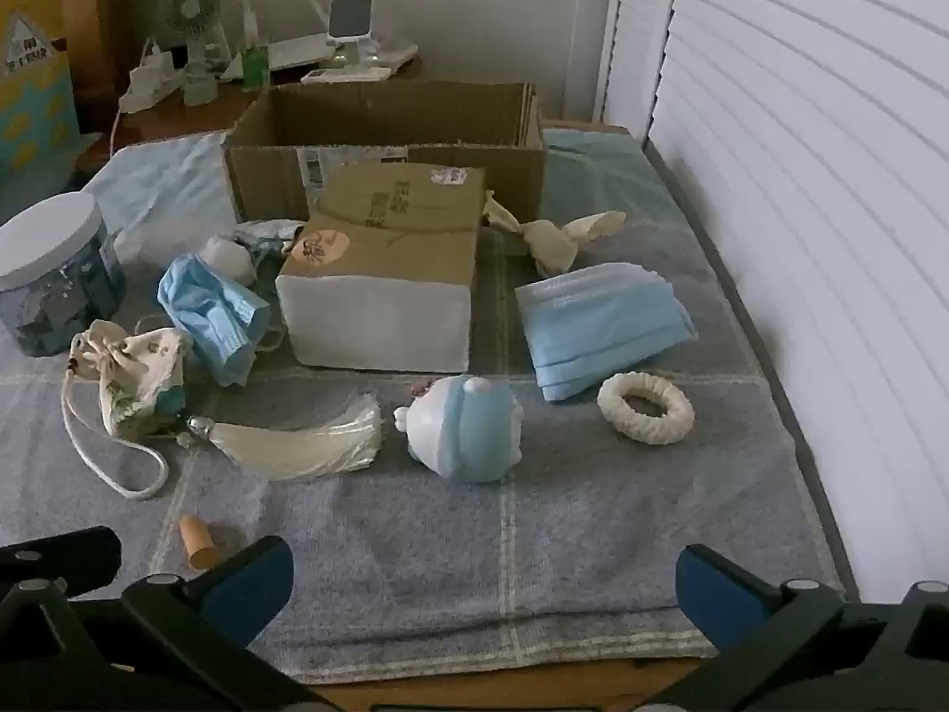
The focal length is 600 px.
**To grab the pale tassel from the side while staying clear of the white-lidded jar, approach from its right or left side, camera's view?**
right

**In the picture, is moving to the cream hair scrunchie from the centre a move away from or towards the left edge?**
away from

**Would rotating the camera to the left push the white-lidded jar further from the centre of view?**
no

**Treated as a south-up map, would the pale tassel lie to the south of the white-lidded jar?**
no

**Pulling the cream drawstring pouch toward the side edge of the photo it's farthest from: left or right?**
right

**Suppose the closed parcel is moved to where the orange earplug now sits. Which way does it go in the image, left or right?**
left

